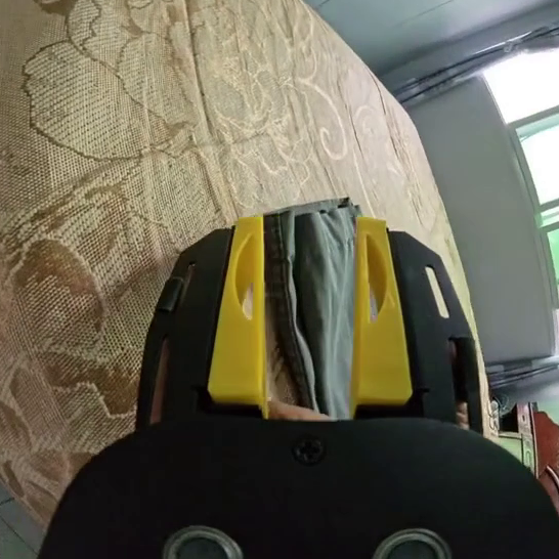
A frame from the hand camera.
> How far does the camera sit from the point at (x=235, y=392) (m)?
approx. 0.069 metres
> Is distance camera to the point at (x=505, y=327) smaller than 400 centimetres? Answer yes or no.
yes
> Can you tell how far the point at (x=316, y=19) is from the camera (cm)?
approx. 40.5 centimetres
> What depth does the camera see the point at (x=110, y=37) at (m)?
approx. 0.127 metres
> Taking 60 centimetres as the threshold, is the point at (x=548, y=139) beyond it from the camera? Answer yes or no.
yes
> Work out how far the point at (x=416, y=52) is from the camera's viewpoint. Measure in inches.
approx. 66.9 inches
